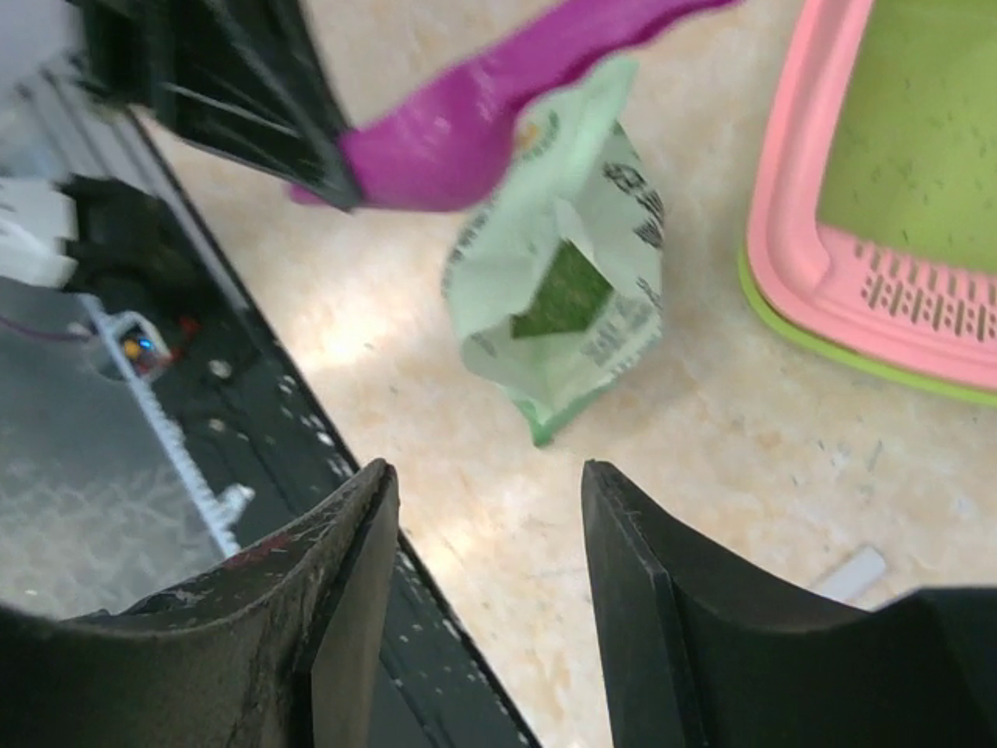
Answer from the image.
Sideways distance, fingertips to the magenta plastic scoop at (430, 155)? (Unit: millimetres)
About 25 millimetres to the left, I think.
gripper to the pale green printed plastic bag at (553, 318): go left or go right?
For the pale green printed plastic bag at (553, 318), it's right.
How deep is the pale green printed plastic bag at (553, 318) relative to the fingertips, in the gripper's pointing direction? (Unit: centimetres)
Around 29.5 centimetres forward.
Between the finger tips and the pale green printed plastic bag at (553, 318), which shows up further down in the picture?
In the picture, the finger tips appear further down.
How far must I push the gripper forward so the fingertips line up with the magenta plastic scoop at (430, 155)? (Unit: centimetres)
Around 14.1 centimetres to go.
